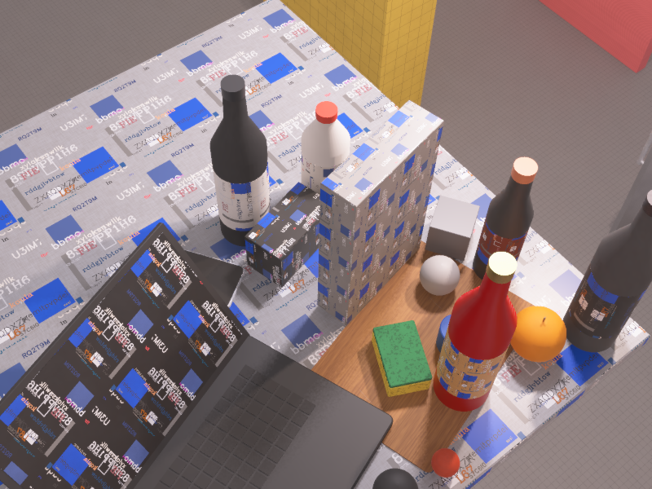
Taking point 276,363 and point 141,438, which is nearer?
point 141,438

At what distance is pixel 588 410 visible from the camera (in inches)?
82.65

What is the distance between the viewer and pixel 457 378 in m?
1.103

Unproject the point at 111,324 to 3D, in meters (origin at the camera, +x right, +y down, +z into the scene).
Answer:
(-0.256, 0.096, 1.060)

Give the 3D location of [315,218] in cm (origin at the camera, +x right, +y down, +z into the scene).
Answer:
(-1.4, -3.6, 125.3)

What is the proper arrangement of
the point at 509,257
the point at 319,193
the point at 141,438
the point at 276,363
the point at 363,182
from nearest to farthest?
the point at 509,257 < the point at 363,182 < the point at 141,438 < the point at 276,363 < the point at 319,193

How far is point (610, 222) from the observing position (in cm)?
240.8

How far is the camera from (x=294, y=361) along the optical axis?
119.6 cm

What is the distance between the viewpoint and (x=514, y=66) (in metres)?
2.734

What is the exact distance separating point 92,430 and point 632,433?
143.7cm

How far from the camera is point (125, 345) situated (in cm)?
107.5

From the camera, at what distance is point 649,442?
205.8 cm

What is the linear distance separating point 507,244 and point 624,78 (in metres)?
1.730

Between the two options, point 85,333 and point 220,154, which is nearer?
point 85,333

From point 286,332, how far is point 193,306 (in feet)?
0.502

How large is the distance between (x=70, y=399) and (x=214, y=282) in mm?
306

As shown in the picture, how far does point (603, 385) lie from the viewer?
7.010 ft
